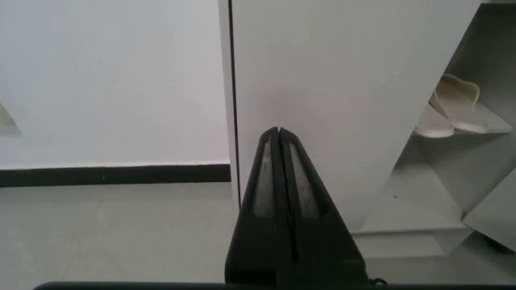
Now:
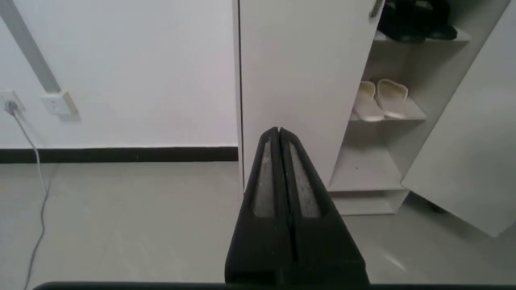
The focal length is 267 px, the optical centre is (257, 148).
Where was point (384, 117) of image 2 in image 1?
[454, 130]
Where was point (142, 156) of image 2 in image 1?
[109, 178]
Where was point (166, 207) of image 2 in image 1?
[136, 249]
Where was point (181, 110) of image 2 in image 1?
[155, 119]
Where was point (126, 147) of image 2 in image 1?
[88, 167]
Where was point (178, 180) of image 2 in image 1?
[155, 209]
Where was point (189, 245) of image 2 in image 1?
out of view
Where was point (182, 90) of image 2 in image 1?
[155, 92]
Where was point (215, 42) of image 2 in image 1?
[197, 21]
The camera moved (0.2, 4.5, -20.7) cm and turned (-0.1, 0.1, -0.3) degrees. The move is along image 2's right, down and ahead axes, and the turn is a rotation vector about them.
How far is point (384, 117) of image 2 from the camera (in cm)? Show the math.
In image 1: (454, 130)
Lens distortion: small
Corrected for the turn = (454, 130) rotated by (0.1, -0.1, 0.3) degrees = (453, 131)
Shift in x = 453 - 384 = 69 px
Pixels from centre = 453 - 257 = 196 px
Depth = (focal length * move right - pixels from centre * move ahead) / shift = (267 * 0.2 - 196 * (-20.7)) / 69 = (53.4 - (-4057.2)) / 69 = 4110.6 / 69 = 59.6 cm
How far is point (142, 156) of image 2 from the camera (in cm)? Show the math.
In image 1: (109, 178)
Lens distortion: small
Corrected for the turn = (109, 178) rotated by (0.1, -0.1, 0.3) degrees = (108, 177)
Shift in x = 108 - 142 = -34 px
Pixels from centre = 108 - 257 = -149 px
Depth = (focal length * move right - pixels from centre * move ahead) / shift = (267 * 0.2 - (-149) * (-20.7)) / (-34) = (53.4 - 3084.3) / (-34) = -3030.9 / (-34) = 89.1 cm
